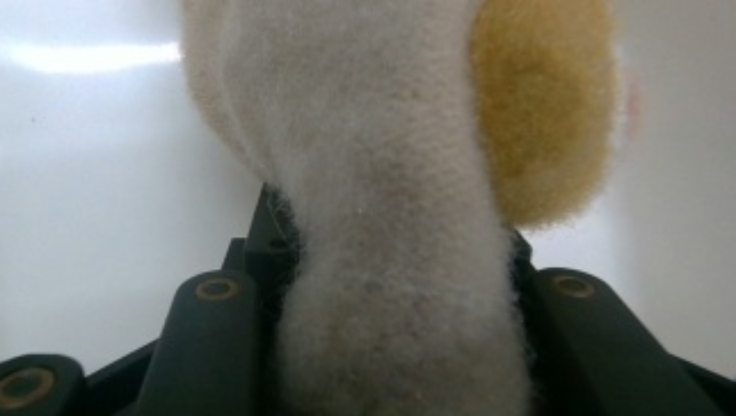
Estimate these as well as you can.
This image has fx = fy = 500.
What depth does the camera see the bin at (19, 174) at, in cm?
12.7 cm
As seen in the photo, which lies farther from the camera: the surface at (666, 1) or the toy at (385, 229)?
The surface at (666, 1)
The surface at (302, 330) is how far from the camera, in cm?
6.9 cm
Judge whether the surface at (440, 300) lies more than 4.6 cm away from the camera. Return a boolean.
True
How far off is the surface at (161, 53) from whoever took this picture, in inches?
5.4 in
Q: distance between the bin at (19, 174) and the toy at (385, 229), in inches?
4.5 in
